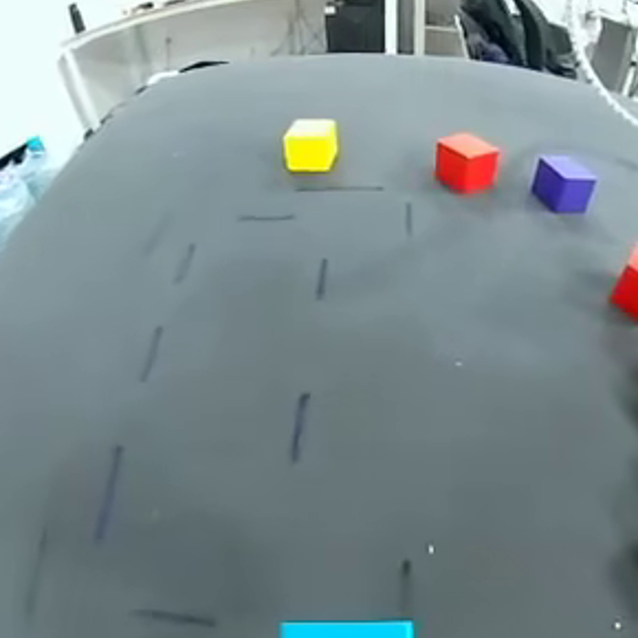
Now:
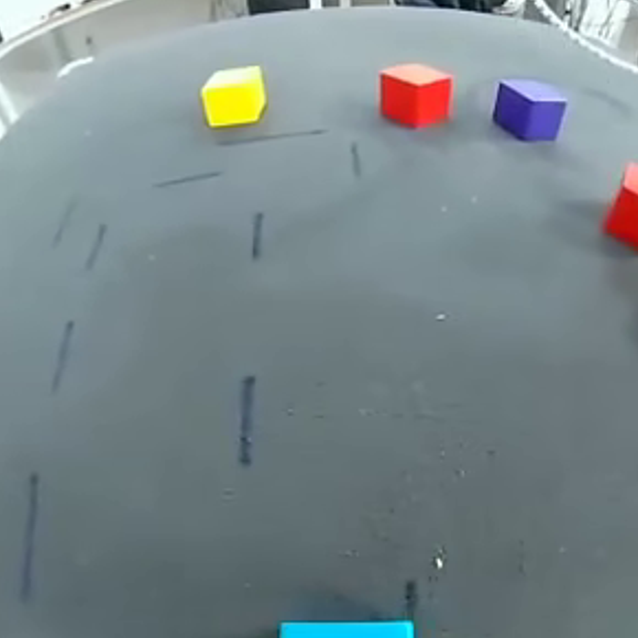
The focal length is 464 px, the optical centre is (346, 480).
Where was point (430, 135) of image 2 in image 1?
[475, 201]
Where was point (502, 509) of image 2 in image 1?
[485, 516]
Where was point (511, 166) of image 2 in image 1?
[541, 235]
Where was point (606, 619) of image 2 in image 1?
[558, 613]
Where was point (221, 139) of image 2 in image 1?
[297, 184]
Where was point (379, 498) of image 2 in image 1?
[392, 496]
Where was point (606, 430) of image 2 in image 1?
[579, 466]
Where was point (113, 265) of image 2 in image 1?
[199, 284]
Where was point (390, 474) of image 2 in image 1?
[402, 479]
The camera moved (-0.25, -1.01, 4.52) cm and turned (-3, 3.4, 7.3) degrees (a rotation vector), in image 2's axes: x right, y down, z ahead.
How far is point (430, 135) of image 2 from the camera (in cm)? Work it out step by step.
Same point in image 1: (475, 201)
Lens distortion: too large to triangulate
Depth ≈ 20.2 cm
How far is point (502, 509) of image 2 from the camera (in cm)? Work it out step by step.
Same point in image 1: (485, 516)
Lens distortion: too large to triangulate
Depth ≈ 13.5 cm
